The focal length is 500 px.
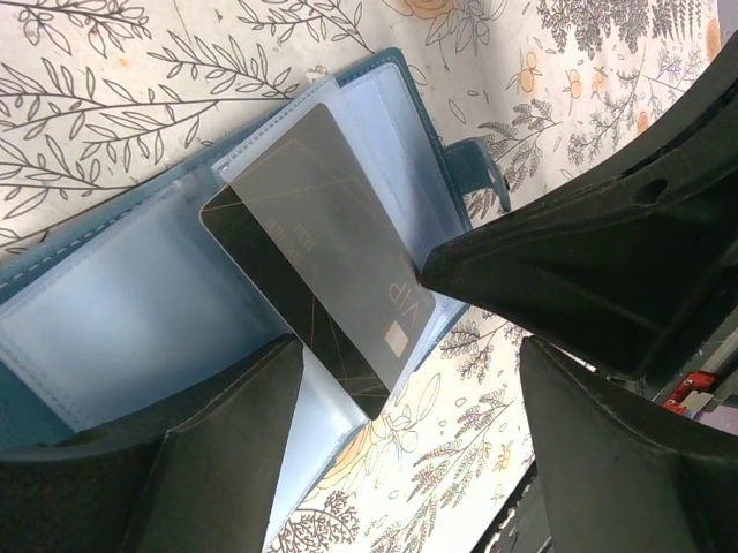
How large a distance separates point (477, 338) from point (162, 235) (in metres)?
0.139

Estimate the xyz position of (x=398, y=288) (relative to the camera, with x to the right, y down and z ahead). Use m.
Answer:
(0.011, 0.004, 0.171)

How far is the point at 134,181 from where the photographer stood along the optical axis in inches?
5.05

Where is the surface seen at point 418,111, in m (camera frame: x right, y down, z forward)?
(0.018, -0.059, 0.176)

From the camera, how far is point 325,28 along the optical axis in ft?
0.525

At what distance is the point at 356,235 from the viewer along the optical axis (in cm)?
15.7

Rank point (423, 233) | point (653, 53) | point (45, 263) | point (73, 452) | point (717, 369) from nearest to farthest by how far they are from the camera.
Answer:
point (73, 452) → point (45, 263) → point (717, 369) → point (423, 233) → point (653, 53)

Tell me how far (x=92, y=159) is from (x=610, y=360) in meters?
0.159

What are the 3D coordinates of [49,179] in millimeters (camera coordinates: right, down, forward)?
(-71, -22, 117)

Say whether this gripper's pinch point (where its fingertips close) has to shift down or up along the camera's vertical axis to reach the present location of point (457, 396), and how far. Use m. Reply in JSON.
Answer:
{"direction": "down", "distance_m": 0.031}

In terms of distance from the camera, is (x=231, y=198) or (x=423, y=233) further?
(x=423, y=233)

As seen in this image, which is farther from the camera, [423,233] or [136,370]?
[423,233]

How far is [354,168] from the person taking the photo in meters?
0.154

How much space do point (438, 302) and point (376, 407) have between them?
47 mm

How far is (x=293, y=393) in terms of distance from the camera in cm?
14.1

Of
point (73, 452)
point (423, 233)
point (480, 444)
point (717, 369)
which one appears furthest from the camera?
point (480, 444)

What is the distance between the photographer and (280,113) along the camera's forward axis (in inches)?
5.65

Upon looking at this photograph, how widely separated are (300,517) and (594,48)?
0.909 feet

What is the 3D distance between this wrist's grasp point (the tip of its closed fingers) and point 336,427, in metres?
0.041

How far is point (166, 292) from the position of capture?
0.412ft

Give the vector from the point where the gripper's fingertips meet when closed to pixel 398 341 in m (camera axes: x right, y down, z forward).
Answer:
(-0.003, 0.002, 0.023)

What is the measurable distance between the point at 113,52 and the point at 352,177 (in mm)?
67

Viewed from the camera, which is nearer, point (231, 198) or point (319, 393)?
point (231, 198)

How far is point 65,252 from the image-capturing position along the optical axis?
0.112 m

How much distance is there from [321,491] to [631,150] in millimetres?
149

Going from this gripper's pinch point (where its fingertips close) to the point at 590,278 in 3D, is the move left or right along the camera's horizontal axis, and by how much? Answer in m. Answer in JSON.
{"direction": "right", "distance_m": 0.058}

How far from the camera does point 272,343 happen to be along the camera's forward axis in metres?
0.135
